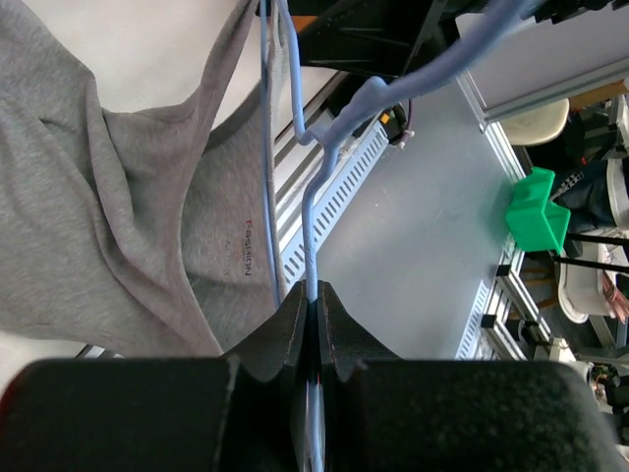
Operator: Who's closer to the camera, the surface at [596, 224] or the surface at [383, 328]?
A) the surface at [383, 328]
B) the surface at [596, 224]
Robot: A
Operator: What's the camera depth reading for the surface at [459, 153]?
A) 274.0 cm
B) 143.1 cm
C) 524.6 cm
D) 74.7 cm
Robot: D
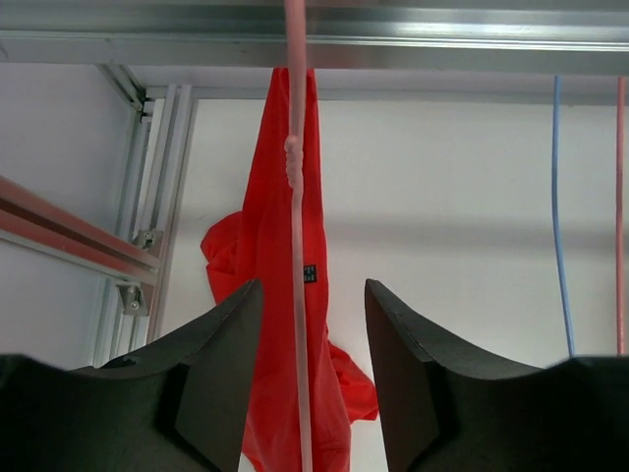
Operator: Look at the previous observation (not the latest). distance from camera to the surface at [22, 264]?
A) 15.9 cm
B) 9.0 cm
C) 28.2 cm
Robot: C
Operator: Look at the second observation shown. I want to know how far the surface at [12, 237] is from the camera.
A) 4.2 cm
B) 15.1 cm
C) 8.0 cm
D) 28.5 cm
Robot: D
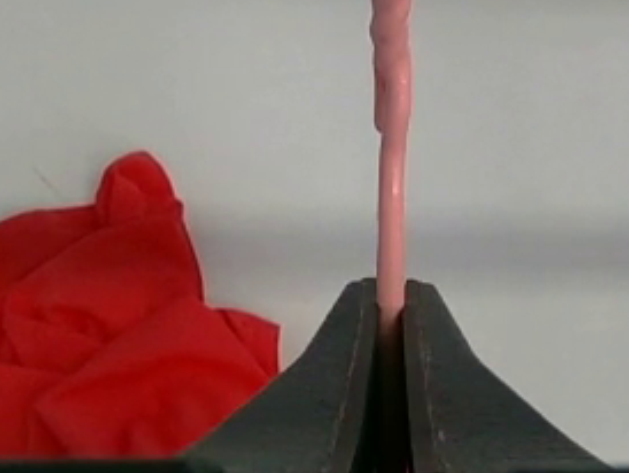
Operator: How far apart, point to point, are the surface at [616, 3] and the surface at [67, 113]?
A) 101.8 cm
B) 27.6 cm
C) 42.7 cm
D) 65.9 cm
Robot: C
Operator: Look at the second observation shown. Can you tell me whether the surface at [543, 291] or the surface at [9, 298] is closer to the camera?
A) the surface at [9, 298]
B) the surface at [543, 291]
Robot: A
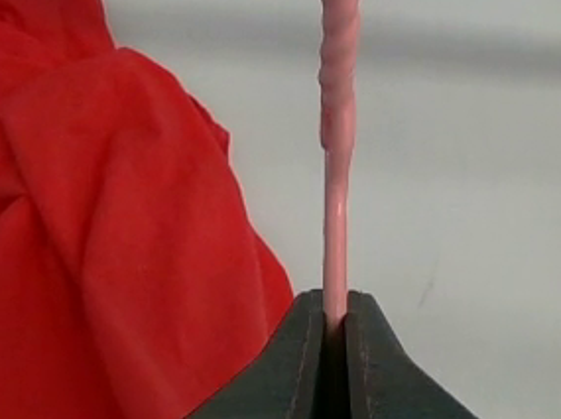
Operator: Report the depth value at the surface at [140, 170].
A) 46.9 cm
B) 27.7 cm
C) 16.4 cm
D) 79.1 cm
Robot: A
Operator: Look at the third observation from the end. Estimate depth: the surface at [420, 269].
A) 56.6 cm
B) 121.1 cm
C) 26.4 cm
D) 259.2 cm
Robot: A
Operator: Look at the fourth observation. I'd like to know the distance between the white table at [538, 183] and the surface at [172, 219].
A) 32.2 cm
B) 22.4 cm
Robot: A
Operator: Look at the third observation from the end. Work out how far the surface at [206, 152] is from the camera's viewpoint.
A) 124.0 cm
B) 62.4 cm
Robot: B
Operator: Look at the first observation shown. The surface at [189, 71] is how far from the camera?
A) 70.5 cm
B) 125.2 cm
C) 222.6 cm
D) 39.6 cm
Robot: D
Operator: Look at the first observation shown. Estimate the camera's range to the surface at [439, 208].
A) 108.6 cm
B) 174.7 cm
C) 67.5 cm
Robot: C
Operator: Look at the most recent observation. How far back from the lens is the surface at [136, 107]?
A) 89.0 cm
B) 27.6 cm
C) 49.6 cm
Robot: C
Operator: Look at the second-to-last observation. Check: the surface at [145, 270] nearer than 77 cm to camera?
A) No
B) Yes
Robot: B
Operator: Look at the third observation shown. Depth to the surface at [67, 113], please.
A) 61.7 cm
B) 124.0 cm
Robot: A
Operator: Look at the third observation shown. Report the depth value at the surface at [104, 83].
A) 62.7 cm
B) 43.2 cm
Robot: A
